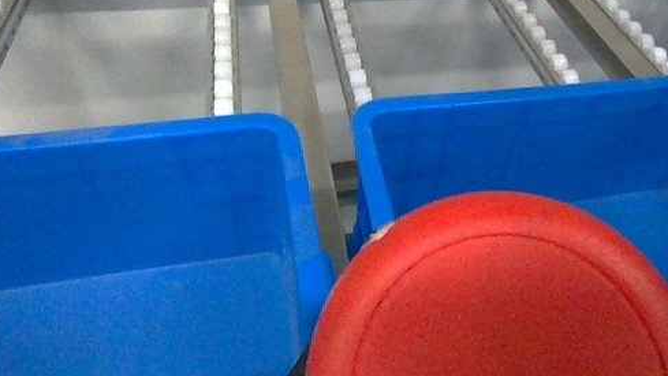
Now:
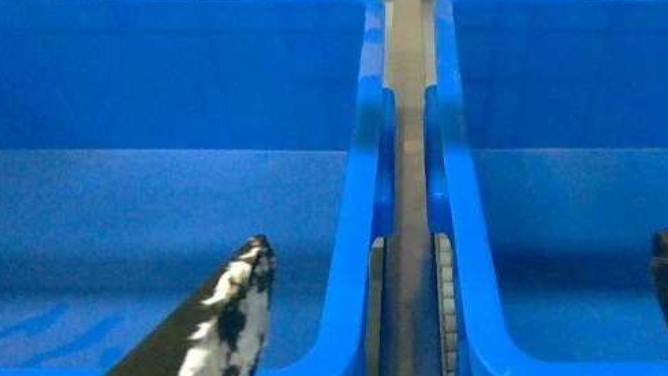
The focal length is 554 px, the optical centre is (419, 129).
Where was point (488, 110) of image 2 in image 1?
[403, 199]
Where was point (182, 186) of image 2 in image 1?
[75, 331]
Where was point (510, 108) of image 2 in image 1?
[424, 195]
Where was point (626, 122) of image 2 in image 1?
[529, 189]
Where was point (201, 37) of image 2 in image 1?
[81, 179]
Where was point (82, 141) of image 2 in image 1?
out of view
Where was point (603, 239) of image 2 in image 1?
hidden
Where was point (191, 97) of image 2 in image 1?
[73, 233]
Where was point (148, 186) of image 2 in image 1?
[31, 338]
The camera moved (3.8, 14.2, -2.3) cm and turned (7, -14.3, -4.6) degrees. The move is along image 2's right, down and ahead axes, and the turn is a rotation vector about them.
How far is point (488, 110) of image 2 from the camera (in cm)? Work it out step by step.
Match in image 1: (403, 199)
Lens distortion: small
With the camera's turn undone = (403, 199) rotated by (-7, 14.3, 4.6) degrees = (536, 276)
Shift in y = 276 - 110 = 166 px
Pixels from centre = 276 - 129 = 147 px
Depth = (focal length × move down - pixels from centre × move ahead) / shift = (554 × 14.2 - 147 × (-2.3)) / 166 = (7866.8 - (-338.1)) / 166 = 8204.9 / 166 = 49.4 cm
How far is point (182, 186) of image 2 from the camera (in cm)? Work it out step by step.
Match in image 1: (75, 331)
Lens distortion: small
With the camera's turn undone = (75, 331) rotated by (-7, 14.3, 4.6) degrees = (217, 361)
Shift in y = 361 - 186 = 175 px
Pixels from centre = 361 - 129 = 232 px
Depth = (focal length × move down - pixels from centre × move ahead) / shift = (554 × 14.2 - 232 × (-2.3)) / 175 = (7866.8 - (-533.6)) / 175 = 8400.4 / 175 = 48.0 cm
